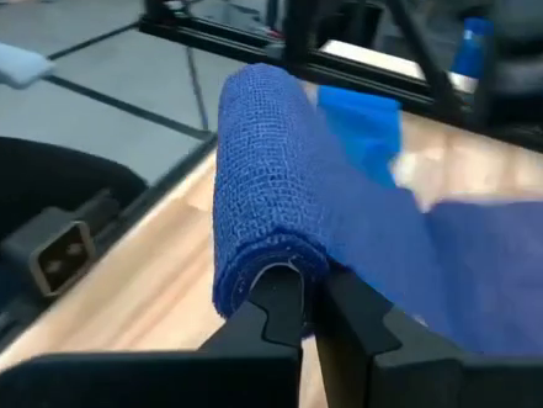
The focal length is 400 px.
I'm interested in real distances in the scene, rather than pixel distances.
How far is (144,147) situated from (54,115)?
1.697ft

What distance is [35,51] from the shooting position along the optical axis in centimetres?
236.6

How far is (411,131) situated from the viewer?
50.4 centimetres

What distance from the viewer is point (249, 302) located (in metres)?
0.07

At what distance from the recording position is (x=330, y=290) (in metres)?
0.08

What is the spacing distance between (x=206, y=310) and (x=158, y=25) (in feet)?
1.68

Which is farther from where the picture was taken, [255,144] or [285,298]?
[255,144]

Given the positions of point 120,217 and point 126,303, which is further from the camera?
point 120,217

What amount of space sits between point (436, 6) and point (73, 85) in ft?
7.41

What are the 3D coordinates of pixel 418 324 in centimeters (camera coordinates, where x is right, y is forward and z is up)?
(2.5, 6.8, -2.0)

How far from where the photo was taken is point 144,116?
197.6cm

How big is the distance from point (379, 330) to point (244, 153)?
0.07 m

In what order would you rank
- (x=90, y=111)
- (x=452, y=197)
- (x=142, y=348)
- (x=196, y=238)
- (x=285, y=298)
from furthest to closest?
(x=90, y=111), (x=452, y=197), (x=196, y=238), (x=142, y=348), (x=285, y=298)

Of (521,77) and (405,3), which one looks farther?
(405,3)

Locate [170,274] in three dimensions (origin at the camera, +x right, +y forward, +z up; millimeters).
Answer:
(-78, 308, -54)

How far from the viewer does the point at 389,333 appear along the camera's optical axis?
64mm

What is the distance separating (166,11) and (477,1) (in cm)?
262.5

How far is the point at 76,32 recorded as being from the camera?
2.62 meters

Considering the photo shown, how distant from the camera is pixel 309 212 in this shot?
0.331 ft

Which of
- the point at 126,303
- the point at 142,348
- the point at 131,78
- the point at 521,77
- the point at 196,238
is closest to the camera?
the point at 521,77

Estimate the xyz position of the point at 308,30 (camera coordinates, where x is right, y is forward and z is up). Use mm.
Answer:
(50, 533, 234)

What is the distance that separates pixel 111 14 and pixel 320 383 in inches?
130.06

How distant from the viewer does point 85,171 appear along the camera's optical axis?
0.54m
